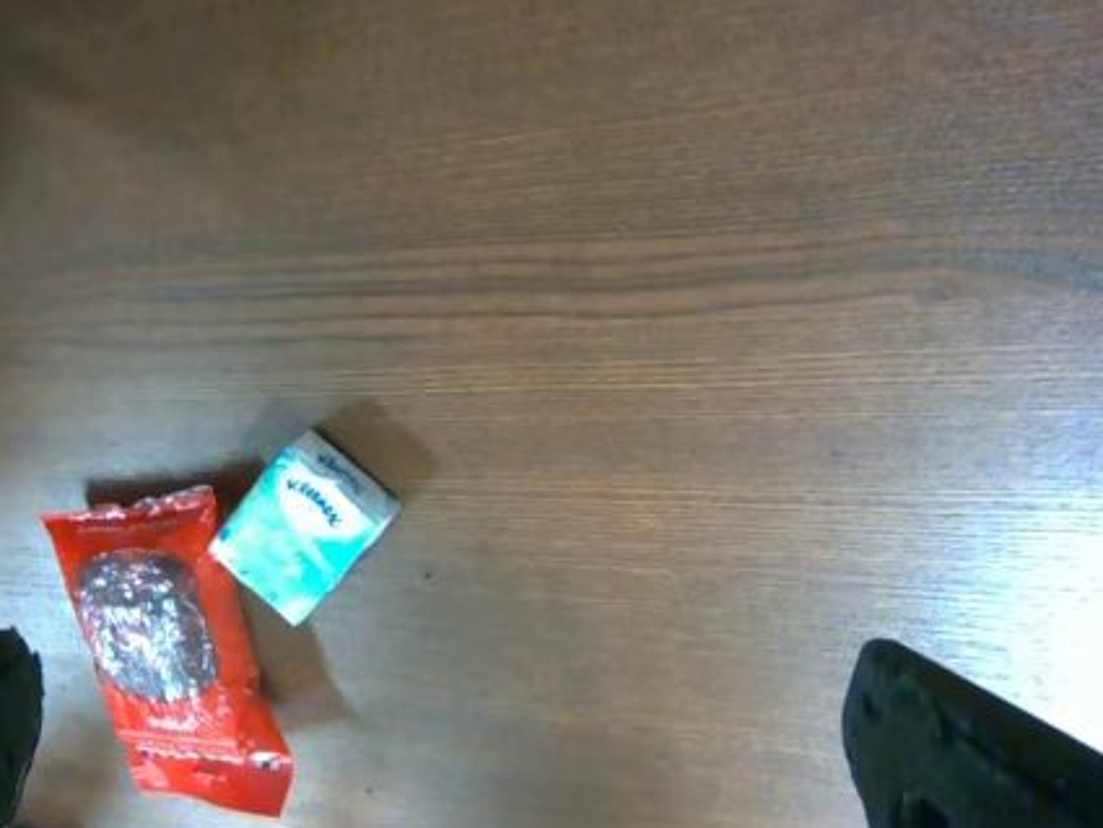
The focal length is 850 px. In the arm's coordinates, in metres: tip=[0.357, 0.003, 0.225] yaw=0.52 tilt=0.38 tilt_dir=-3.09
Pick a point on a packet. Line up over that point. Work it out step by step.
Packet: at (154, 593)
Spot straight below the gripper: (659, 313)
Error right in the image: about -0.217 m
Error up in the image: about -0.143 m
Image right, in the arm's axes = (cos(yaw), sin(yaw)) = (cos(0.52), sin(0.52)) = (0.868, 0.497)
Image up, in the arm's axes = (-sin(yaw), cos(yaw)) = (-0.497, 0.868)
Move = error right * image right + error up * image up = -0.217 * (0.868, 0.497) + (-0.143) * (-0.497, 0.868) = (-0.117, -0.232) m
New position = tip + move = (0.357, 0.003) + (-0.117, -0.232) = (0.240, -0.229) m
Distance to move = sqrt((-0.117)^2 + (-0.232)^2) = 0.260 m
Lined up already (within 0.02 m)? 0.260 >= 0.02, so no
